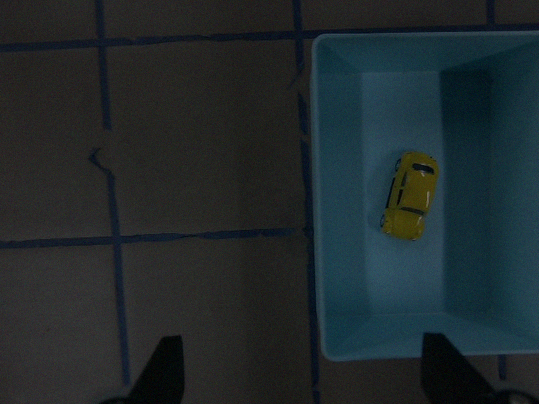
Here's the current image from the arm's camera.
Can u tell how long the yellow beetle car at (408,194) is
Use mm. 103 millimetres
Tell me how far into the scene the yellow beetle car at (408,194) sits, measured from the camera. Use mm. 441 millimetres
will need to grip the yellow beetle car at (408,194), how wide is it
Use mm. 48 millimetres
